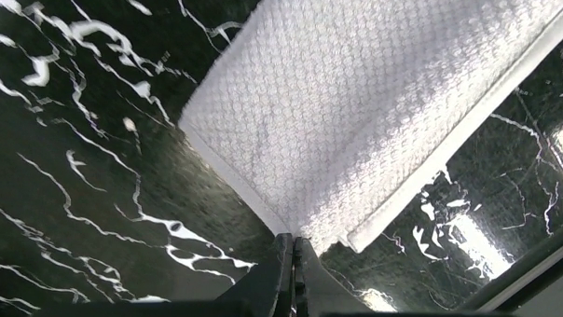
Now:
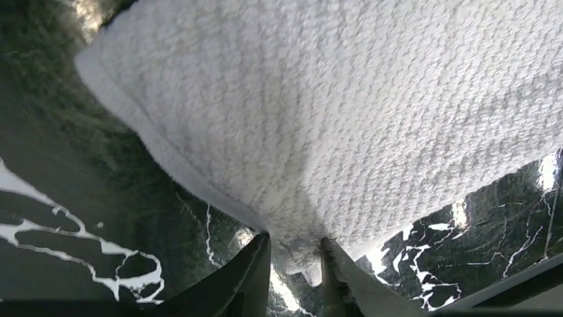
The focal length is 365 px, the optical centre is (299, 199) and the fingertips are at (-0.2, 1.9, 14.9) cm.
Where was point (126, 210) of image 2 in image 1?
[242, 237]
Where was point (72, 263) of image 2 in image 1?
[221, 277]
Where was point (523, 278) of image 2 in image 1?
out of view
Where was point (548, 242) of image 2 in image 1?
out of view
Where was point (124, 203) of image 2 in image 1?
[241, 233]
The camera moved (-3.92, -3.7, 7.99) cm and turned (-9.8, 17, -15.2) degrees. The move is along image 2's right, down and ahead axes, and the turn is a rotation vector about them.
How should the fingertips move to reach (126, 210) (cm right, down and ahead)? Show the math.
In image 1: (242, 237)
Lens distortion: small
Without the rotation = (242, 237) rotated by (9.8, -17, 15.2) degrees = (123, 142)
Parallax in y = 142 − 210 = -68 px
Pixels from centre = 142 − 199 = -57 px
Depth = (focal length × move down − pixels from centre × move ahead) ÷ parallax = (365 × (-3.7) − (-57) × 7.99) ÷ (-68) = (-1350.5 − (-455.43)) ÷ (-68) = -895.07 ÷ (-68) = 13.2 cm
Right of the camera = (x − centre x) × depth ÷ focal length = (126 − 299) × 13.2 ÷ 365 = -6.3 cm
Down from the camera = (y − centre y) × depth ÷ focal length = (210 − 199) × 13.2 ÷ 365 = 0.4 cm
Offset = (right, down, depth) − fingertips = (-6.3, 0.4, 13.2) − (-0.2, 1.9, 14.9) = (-6.1, -1.5, -1.7) cm
Is that point where the fingertips would close? no
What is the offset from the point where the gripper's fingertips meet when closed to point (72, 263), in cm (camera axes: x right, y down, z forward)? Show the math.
In image 1: (221, 277)
Lens distortion: small
Without the rotation = (221, 277) rotated by (9.8, -17, 15.2) degrees = (88, 178)
Parallax in y = 178 − 263 = -85 px
Pixels from centre = 178 − 199 = -21 px
Depth = (focal length × move down − pixels from centre × move ahead) ÷ parallax = (365 × (-3.7) − (-21) × 7.99) ÷ (-85) = (-1350.5 − (-167.79)) ÷ (-85) = -1182.71 ÷ (-85) = 13.9 cm
Right of the camera ≈ -8.8 cm
Down from the camera ≈ 2.5 cm
Offset = (right, down, depth) − fingertips = (-8.8, 2.5, 13.9) − (-0.2, 1.9, 14.9) = (-8.6, 0.6, -1.0) cm
Is that point where the fingertips would close? no
